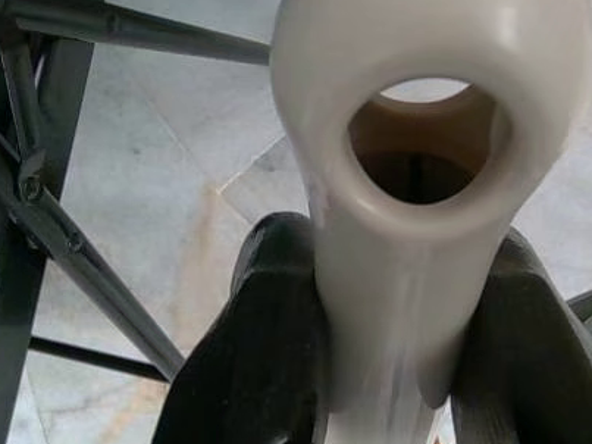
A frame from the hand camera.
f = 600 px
Range to the point at 434,366? A rough figure will do.
approx. 8 cm
Quick check: how far is the point at 127,260 from the point at 434,366? A rough figure will do.
approx. 70 cm
How far does the point at 105,172 lie from the point of view of this shot? A rough figure will do.
approx. 75 cm
Can you tell how far the point at 365,238 is from the camera? A rough figure will do.
approx. 6 cm
